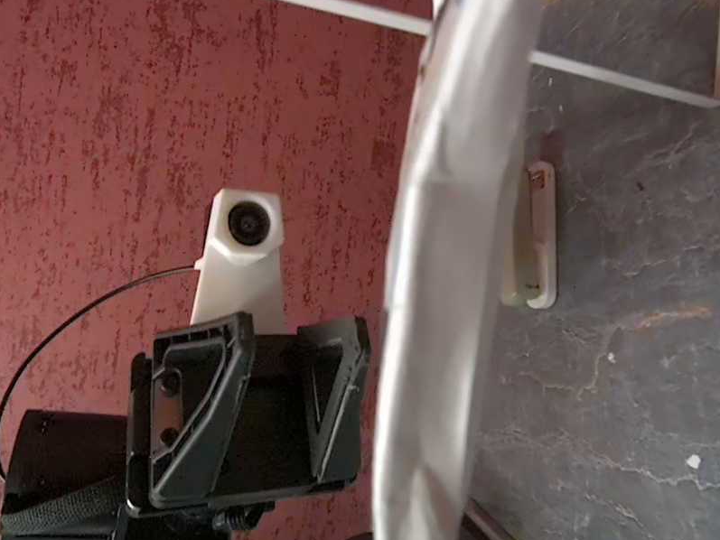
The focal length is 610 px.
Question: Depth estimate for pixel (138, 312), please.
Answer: 27.1 inches

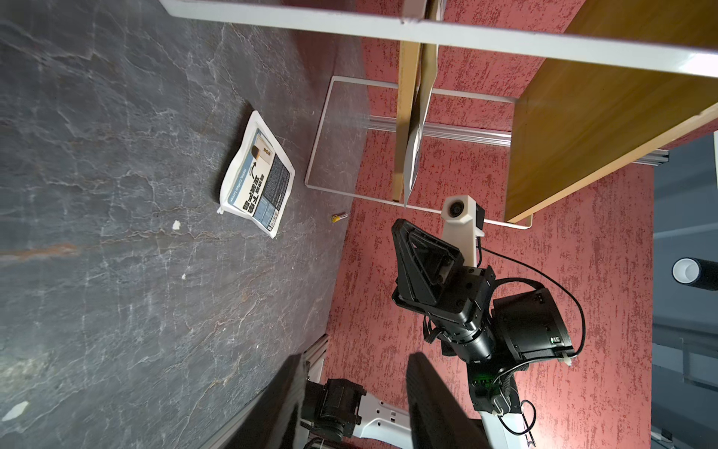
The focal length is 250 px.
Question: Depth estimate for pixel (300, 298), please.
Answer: 20.2 inches

